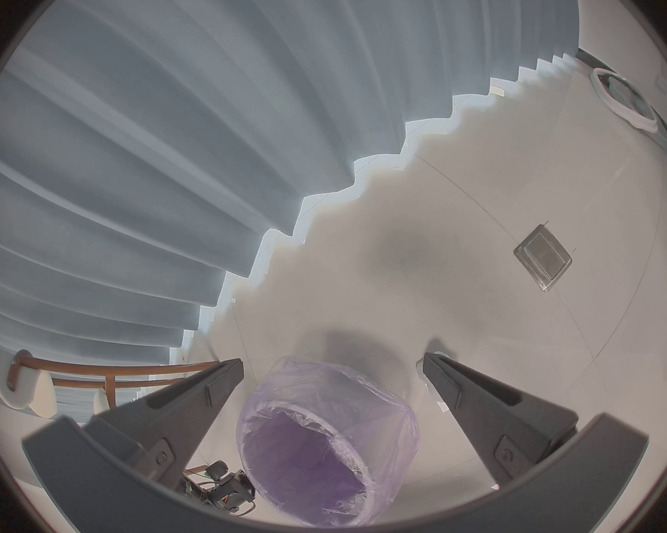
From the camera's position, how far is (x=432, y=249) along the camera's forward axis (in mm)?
422

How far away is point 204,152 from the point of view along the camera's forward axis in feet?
0.970

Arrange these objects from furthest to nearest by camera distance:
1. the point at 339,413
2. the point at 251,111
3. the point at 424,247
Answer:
the point at 424,247 → the point at 251,111 → the point at 339,413

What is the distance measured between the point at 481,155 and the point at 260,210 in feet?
1.993

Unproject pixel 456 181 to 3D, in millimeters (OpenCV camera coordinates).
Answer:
(320, -221, 433)

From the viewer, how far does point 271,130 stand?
35.4 centimetres

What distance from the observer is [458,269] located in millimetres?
384

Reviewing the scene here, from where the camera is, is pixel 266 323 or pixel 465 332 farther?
pixel 266 323

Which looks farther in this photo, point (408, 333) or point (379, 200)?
point (379, 200)

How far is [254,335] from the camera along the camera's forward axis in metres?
0.567

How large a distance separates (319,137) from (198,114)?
9.73 inches

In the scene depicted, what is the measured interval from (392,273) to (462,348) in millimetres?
226

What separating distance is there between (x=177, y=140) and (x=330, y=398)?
0.466m

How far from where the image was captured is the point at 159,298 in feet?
1.764

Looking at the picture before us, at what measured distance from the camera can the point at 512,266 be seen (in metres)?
0.327

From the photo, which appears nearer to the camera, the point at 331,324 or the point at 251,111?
the point at 251,111

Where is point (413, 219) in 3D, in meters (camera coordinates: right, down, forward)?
(0.200, -0.117, 0.459)

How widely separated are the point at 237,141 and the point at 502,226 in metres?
0.630

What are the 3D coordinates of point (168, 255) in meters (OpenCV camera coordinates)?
(-0.483, -0.030, 0.467)

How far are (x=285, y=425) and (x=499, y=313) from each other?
0.464 meters

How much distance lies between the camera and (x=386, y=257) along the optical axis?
46.4cm

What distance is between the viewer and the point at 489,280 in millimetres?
348

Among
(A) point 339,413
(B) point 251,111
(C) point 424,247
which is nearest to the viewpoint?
(A) point 339,413
